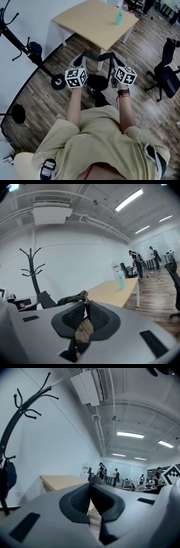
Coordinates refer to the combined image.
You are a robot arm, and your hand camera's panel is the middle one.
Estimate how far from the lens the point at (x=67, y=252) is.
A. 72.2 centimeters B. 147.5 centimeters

B.

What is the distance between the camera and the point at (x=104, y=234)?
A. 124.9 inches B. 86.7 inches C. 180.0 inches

A.

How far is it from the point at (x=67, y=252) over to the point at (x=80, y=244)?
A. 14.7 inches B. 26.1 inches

B.

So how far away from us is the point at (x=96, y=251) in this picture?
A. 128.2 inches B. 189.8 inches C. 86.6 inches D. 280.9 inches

C.

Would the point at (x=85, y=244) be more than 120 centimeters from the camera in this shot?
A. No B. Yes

B.

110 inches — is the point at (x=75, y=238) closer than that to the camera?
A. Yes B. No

A.

